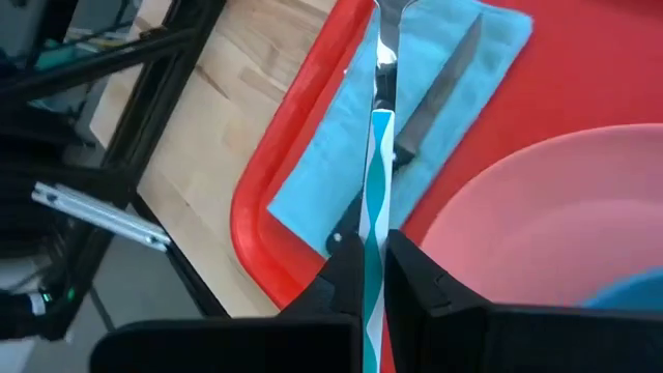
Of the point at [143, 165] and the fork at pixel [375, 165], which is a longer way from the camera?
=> the point at [143, 165]
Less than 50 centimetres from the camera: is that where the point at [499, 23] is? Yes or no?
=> yes
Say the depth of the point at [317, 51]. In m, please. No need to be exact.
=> 0.30 metres
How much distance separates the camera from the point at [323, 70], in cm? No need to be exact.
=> 31 centimetres
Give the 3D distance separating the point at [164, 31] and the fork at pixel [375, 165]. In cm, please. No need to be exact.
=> 39 centimetres
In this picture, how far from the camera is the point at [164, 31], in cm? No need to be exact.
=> 39 centimetres
